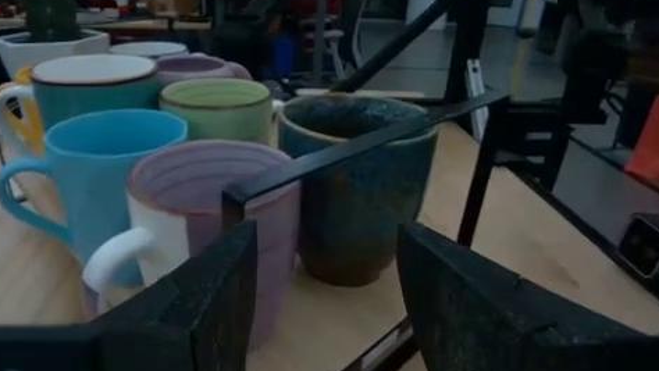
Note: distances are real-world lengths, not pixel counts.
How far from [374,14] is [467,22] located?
454.9 cm

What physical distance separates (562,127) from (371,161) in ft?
2.297

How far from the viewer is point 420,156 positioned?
0.867 feet

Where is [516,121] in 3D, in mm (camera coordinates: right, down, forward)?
(324, -112, 807)

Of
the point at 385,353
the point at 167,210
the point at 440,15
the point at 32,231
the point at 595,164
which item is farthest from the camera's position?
the point at 595,164

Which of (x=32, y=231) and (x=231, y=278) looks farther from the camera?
(x=32, y=231)

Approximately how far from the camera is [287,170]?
15.5cm

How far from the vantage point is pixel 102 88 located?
0.303 meters

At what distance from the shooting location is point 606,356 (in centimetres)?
5.0

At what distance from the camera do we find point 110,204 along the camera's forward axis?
256 millimetres

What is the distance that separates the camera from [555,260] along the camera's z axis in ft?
1.439

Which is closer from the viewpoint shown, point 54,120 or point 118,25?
point 54,120

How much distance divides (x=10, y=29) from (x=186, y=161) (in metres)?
2.960

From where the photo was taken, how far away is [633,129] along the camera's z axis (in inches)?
124.05

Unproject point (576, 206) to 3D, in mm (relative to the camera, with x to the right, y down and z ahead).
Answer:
(1310, 109, 2510)

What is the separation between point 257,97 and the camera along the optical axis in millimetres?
352

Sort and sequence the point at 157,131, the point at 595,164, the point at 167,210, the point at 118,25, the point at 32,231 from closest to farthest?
1. the point at 167,210
2. the point at 157,131
3. the point at 32,231
4. the point at 118,25
5. the point at 595,164

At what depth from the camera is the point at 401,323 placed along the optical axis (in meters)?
0.280

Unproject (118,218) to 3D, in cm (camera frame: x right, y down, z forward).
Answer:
(-12.7, 2.0, 26.2)

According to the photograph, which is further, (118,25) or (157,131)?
(118,25)

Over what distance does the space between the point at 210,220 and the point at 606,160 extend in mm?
3452

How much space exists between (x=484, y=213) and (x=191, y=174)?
36.3cm

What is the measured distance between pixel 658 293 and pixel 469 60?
1.505ft
